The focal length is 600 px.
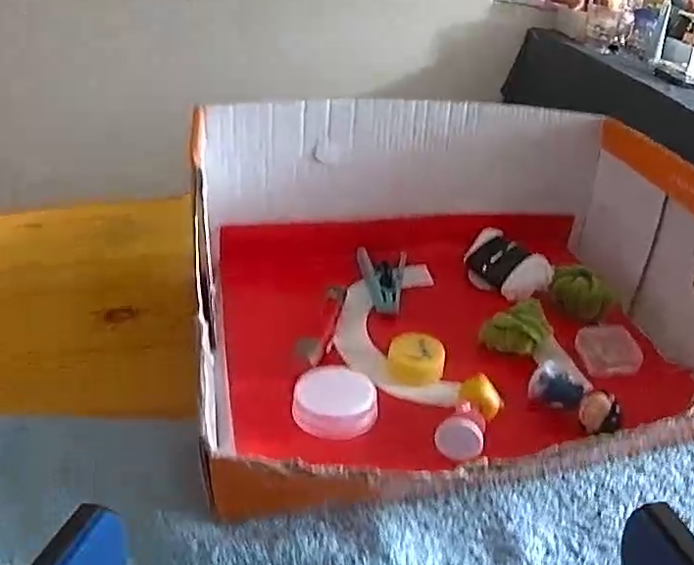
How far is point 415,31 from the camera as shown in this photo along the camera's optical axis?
128.3 cm

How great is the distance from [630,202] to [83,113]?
1.220 m

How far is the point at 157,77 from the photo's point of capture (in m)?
1.235

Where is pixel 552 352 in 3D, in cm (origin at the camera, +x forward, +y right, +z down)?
(33.1, 11.8, 3.9)

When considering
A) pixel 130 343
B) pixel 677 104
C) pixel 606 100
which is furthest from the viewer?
pixel 606 100

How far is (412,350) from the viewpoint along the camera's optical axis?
30.7cm

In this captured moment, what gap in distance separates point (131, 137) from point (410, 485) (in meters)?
1.268

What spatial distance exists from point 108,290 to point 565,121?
327mm

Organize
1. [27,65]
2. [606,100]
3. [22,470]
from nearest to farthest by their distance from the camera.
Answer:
[22,470] < [606,100] < [27,65]

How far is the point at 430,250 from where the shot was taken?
41.0 centimetres

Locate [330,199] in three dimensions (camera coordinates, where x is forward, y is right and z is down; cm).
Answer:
(38.7, -1.1, -5.4)

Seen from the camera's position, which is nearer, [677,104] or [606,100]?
[677,104]

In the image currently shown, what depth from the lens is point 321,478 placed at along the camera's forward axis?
0.208 m

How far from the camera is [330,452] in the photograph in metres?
0.259

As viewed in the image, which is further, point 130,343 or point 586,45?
point 586,45

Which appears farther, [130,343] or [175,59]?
[175,59]

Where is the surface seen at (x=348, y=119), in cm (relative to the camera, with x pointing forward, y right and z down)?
(36.5, 0.0, -10.2)

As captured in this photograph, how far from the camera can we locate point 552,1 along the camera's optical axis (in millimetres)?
1280

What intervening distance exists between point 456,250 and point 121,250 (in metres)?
0.239

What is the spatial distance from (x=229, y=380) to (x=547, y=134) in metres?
0.264

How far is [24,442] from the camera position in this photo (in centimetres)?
25.4

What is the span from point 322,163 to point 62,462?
23.3 centimetres

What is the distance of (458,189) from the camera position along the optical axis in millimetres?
402
